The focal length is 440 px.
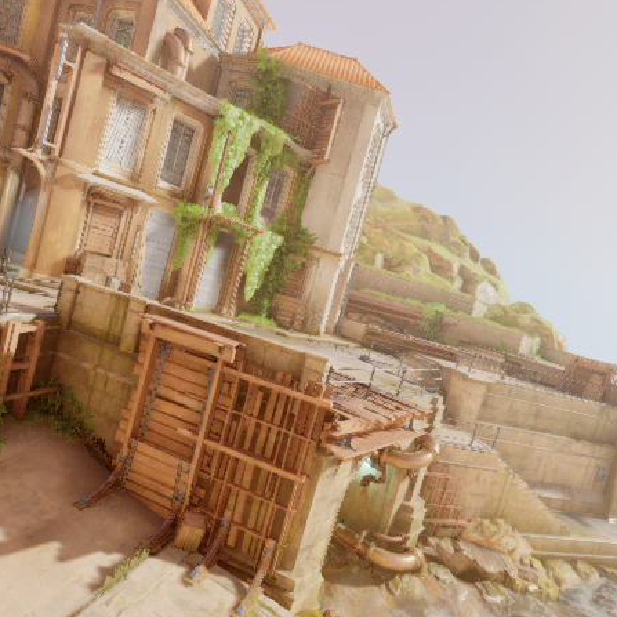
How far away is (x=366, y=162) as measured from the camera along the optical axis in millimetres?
25128

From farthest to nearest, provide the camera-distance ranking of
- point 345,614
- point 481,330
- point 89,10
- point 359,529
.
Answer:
point 481,330, point 89,10, point 359,529, point 345,614

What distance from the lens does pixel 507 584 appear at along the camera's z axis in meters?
17.0

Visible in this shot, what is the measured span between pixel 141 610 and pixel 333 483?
5025mm

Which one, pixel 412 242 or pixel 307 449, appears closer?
pixel 307 449

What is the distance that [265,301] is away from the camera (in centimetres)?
2274

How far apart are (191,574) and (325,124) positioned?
20.2m

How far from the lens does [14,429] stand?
38.0 ft

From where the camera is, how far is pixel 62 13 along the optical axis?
2025cm

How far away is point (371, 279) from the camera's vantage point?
95.3ft

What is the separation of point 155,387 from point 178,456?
1875 millimetres

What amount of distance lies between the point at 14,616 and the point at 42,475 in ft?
12.4

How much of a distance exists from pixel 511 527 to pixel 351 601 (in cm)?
875

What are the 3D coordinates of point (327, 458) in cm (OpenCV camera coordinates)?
(46, 351, 1026)

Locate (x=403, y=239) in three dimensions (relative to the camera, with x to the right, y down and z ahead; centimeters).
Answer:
(831, -600, 3827)

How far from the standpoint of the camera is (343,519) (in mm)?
16147

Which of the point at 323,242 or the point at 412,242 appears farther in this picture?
the point at 412,242

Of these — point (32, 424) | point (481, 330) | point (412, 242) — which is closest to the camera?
point (32, 424)

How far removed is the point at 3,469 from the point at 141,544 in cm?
382

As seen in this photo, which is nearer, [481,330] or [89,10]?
[89,10]

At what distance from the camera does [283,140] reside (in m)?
21.0

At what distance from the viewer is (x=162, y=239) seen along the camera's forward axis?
1921 cm

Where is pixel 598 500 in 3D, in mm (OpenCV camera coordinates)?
(15658, 10342, 23438)
